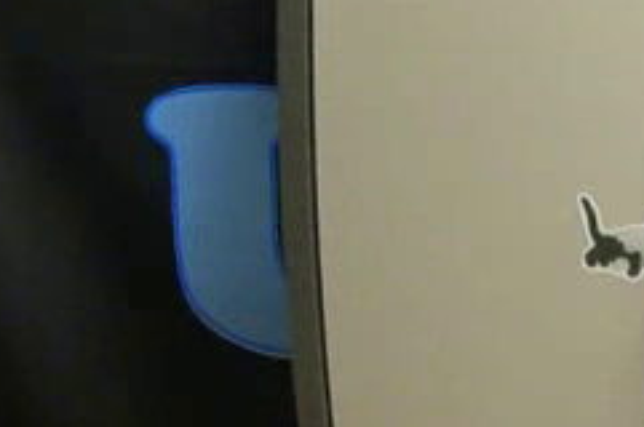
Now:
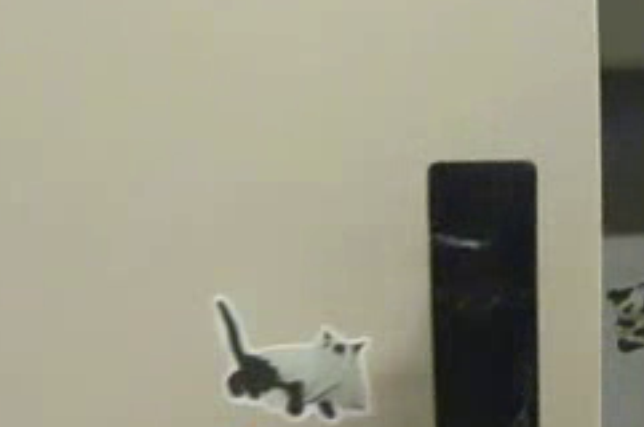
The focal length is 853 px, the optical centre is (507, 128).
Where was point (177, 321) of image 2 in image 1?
[552, 219]
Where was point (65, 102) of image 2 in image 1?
[459, 64]
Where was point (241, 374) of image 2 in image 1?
[599, 254]
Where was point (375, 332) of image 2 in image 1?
out of view
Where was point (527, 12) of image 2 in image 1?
out of view
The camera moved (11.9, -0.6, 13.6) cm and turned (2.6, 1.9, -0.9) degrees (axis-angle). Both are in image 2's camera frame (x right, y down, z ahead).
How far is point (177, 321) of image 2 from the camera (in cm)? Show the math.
Match in image 1: (552, 219)
Lens distortion: too large to triangulate
Depth by eye: about 26.7 cm
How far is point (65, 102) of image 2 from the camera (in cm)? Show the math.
Match in image 1: (459, 64)
Lens distortion: too large to triangulate
Depth by eye: about 27.0 cm
